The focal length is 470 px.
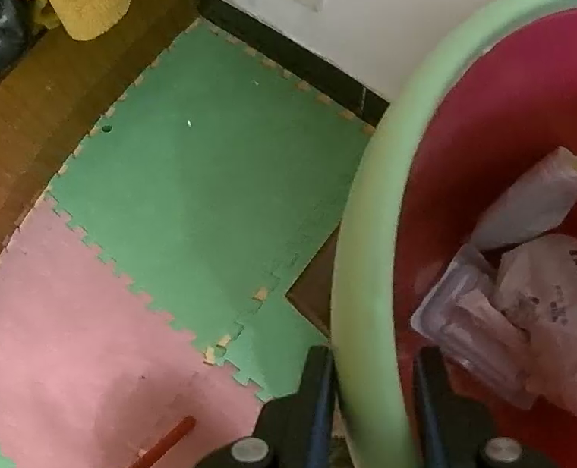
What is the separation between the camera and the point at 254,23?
0.908 metres

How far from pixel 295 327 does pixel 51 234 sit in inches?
23.09

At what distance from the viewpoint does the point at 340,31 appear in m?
0.725

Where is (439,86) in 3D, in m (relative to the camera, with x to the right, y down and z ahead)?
(0.040, -0.040, 0.117)

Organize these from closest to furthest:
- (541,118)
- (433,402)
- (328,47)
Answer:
1. (433,402)
2. (541,118)
3. (328,47)

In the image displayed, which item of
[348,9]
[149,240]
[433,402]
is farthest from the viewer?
[149,240]

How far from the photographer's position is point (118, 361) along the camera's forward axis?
2.901 ft

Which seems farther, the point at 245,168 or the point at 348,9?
the point at 245,168

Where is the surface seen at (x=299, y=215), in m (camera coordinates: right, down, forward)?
(0.021, -0.036, 0.917)

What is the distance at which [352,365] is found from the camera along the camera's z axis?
0.099 meters

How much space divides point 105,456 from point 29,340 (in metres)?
0.301

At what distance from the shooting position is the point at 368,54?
728mm

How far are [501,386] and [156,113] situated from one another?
0.926 meters

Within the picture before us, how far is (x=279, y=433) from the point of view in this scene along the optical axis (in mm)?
88

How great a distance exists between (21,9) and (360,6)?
48.4 cm

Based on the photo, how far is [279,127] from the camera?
0.963 m

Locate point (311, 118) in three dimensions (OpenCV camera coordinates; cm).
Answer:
(4.5, -24.2, 96.1)

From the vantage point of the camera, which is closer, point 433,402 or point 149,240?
point 433,402

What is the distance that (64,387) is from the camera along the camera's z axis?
2.897 ft

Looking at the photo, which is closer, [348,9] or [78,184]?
[348,9]

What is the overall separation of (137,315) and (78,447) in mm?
328

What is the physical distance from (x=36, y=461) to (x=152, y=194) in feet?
2.179

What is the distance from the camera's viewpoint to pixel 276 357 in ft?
2.817
